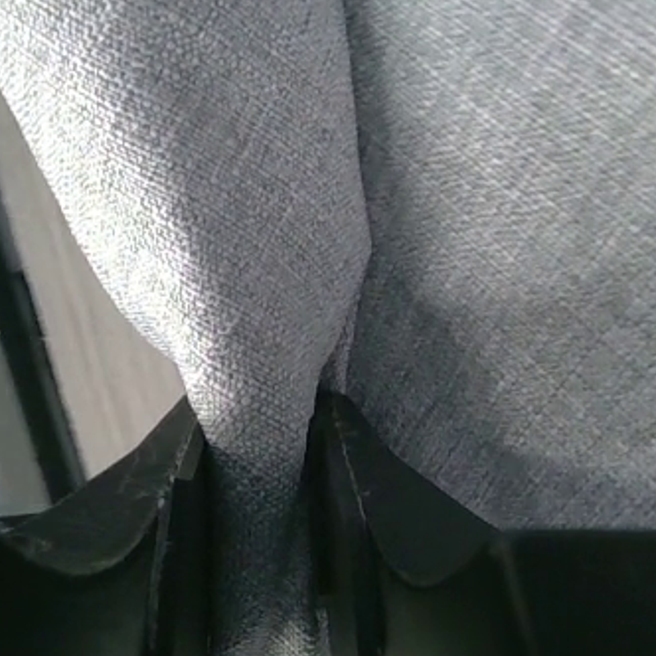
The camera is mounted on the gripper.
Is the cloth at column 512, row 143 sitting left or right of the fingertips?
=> Right.
